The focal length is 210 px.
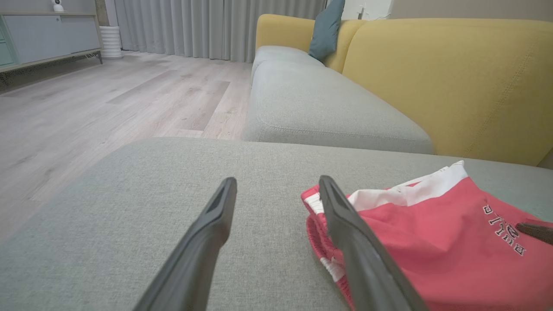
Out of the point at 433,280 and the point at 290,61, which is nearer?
the point at 433,280

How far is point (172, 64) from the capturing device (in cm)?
265.2

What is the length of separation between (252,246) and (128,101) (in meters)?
1.684

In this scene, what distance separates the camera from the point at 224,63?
3.148 meters

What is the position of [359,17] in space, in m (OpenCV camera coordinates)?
(0.782, -1.386, 1.944)

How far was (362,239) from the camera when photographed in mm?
70

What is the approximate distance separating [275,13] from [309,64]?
234.0cm

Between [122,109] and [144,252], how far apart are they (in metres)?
1.507

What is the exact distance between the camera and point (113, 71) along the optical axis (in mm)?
2051

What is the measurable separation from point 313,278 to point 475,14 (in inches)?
50.96

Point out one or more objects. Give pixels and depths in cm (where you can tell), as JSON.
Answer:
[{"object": "grey seat", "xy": [319, 108], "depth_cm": 62.9}, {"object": "yellow sofa", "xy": [453, 77], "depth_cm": 61.2}, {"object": "teal pillow", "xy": [326, 27], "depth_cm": 161.2}, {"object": "garment", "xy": [431, 242]}, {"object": "cabinet", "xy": [43, 34]}]

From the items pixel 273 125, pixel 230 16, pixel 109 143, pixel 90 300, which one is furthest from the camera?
pixel 230 16

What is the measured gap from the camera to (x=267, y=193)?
263 millimetres

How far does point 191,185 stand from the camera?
0.265 meters

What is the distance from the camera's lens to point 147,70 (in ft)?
7.436

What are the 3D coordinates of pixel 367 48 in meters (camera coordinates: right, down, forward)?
(0.506, -0.652, 1.159)

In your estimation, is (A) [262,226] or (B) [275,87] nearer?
(A) [262,226]

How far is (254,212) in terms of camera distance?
0.766 ft
